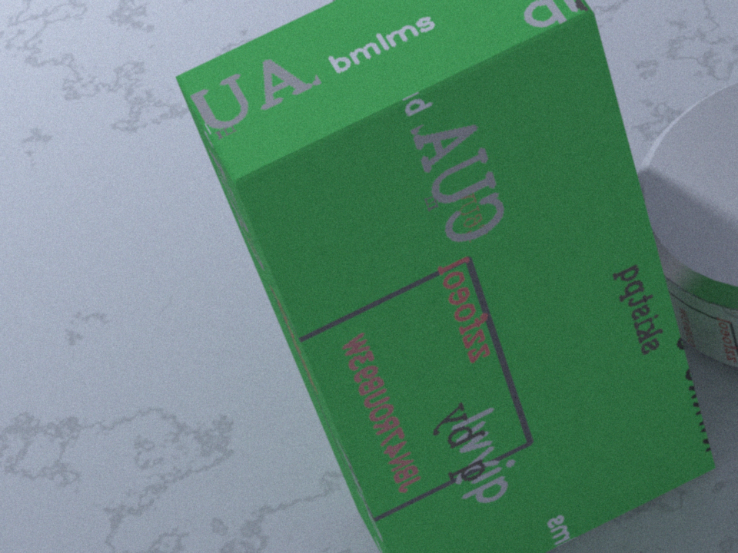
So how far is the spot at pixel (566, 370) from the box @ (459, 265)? approximately 5.4 cm
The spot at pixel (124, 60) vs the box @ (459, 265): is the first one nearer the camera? nope
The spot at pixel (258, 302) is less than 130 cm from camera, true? yep
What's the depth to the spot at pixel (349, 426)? approximately 71.8 cm
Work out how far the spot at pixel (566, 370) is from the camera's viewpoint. approximately 73.5 cm
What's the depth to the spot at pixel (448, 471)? approximately 74.3 cm
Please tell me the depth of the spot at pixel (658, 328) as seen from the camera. approximately 73.8 cm
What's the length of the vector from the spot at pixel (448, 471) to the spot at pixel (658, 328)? approximately 6.2 cm
